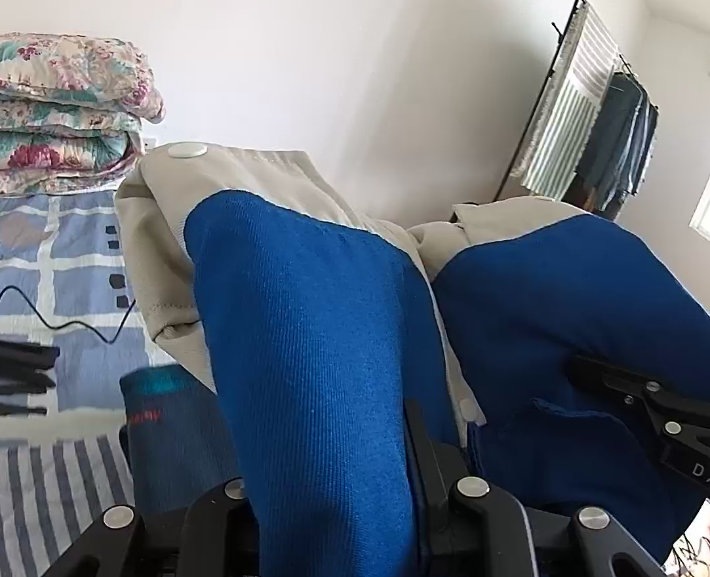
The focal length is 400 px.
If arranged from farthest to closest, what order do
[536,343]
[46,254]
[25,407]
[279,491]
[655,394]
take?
[46,254]
[25,407]
[536,343]
[655,394]
[279,491]

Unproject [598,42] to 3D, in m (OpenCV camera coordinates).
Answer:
(1.130, -1.166, 1.361)

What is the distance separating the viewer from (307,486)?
0.219 feet

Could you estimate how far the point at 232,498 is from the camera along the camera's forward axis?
7.4cm

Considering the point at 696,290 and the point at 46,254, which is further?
the point at 696,290

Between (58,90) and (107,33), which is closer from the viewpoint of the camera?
(58,90)

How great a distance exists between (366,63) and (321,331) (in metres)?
1.541

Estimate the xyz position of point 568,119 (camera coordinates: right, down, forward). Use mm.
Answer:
(959, -774, 1518)

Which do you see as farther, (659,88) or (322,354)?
(659,88)

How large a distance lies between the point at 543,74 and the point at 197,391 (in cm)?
228.0

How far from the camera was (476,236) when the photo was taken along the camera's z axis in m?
0.212

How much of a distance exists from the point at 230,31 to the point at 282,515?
4.505ft

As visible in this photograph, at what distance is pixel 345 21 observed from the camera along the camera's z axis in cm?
121.9

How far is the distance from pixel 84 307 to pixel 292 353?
47.2 centimetres

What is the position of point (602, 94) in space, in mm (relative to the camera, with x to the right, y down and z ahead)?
(1244, -995, 1573)

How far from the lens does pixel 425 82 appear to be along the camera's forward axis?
1530 millimetres

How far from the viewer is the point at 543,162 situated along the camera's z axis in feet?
5.203

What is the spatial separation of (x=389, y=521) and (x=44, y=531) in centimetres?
29.0

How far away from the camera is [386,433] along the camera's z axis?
0.275ft

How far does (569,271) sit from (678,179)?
112.87 inches

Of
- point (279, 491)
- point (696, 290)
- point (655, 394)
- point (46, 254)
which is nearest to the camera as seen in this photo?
point (279, 491)

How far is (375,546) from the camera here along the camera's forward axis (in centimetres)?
6.3

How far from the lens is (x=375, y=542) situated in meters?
0.063
